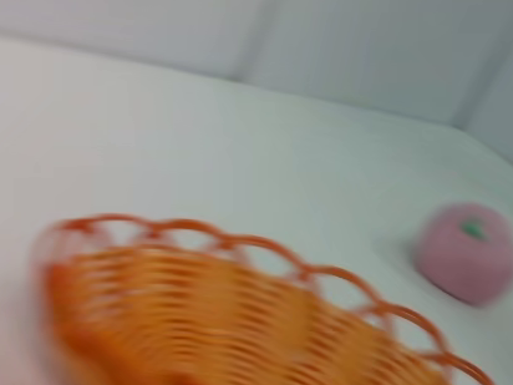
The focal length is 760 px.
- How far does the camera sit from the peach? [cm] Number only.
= 43.4
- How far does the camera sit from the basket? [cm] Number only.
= 27.6
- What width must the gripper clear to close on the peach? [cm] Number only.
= 6.4
